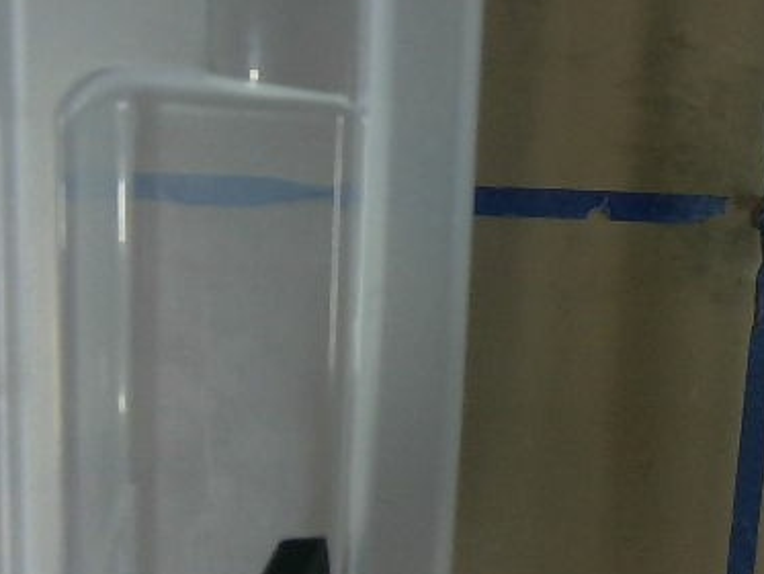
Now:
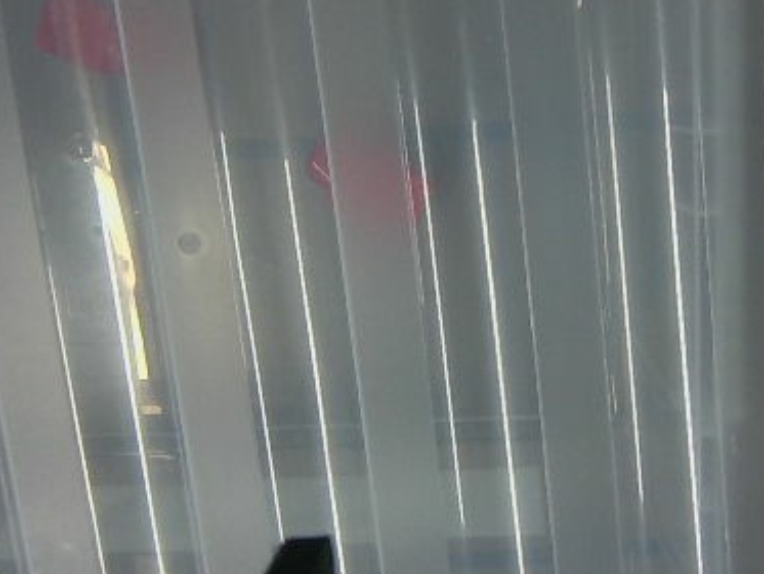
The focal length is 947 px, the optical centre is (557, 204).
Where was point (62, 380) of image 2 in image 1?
out of view
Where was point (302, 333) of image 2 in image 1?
out of view
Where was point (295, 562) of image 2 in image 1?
on the gripper
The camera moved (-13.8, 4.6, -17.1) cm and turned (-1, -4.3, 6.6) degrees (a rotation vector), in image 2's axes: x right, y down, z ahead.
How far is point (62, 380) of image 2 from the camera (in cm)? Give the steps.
Match in image 1: out of view, so can't triangulate
Estimated depth ≈ 32.4 cm
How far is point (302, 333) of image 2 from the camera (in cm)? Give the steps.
Match in image 1: out of view, so can't triangulate
Estimated depth ≈ 32.4 cm
